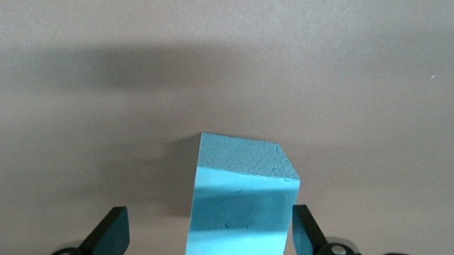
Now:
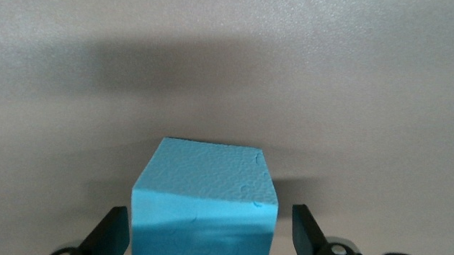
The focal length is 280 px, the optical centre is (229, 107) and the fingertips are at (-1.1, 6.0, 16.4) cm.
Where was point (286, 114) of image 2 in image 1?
[296, 113]
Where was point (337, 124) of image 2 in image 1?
[339, 121]
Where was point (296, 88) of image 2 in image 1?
[304, 90]
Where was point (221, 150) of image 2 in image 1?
[248, 143]
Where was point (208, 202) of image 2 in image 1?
[251, 177]
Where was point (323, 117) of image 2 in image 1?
[328, 115]
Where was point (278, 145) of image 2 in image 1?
[291, 139]
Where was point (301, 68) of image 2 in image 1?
[305, 71]
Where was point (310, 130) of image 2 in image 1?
[317, 126]
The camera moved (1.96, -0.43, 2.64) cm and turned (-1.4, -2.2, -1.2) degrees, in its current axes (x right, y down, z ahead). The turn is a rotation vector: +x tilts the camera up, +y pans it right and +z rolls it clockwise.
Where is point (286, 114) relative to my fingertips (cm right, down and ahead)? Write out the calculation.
In image 1: (296, 113)
Lens distortion: small
Corrected for the turn = (296, 113) rotated by (1.4, 2.2, 1.2) degrees = (307, 108)
Disparity in x = 307 - 286 = 21 px
Pixels from centre = 307 - 229 = 78 px
Depth = (focal length * move right - pixels from centre * move ahead) / disparity = (280 * 1.96 - 78 * 2.64) / 21 = (548.8 - 205.92) / 21 = 342.88 / 21 = 16.3 cm
Right of the camera = (x - centre x) * depth / focal length = (286 - 229) * 16.3 / 280 = 3.3 cm
Down from the camera = (y - centre y) * depth / focal length = (114 - 107) * 16.3 / 280 = 0.4 cm
From the fingertips = (right, down, depth) - fingertips = (3.3, 0.4, 16.3) - (-1.1, 6.0, 16.4) = (4.4, -5.6, -0.1) cm
Between the fingers? no
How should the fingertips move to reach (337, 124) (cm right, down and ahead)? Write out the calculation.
In image 1: (339, 121)
Lens distortion: small
Corrected for the turn = (339, 121) rotated by (1.4, 2.2, 1.2) degrees = (351, 117)
Disparity in x = 351 - 337 = 14 px
Pixels from centre = 351 - 229 = 122 px
Depth = (focal length * move right - pixels from centre * move ahead) / disparity = (280 * 1.96 - 122 * 2.64) / 14 = (548.8 - 322.08) / 14 = 226.72 / 14 = 16.2 cm
Right of the camera = (x - centre x) * depth / focal length = (337 - 229) * 16.2 / 280 = 6.2 cm
Down from the camera = (y - centre y) * depth / focal length = (124 - 107) * 16.2 / 280 = 1.0 cm
From the fingertips = (right, down, depth) - fingertips = (6.2, 1.0, 16.2) - (-1.1, 6.0, 16.4) = (7.3, -5.0, -0.2) cm
Between the fingers? no
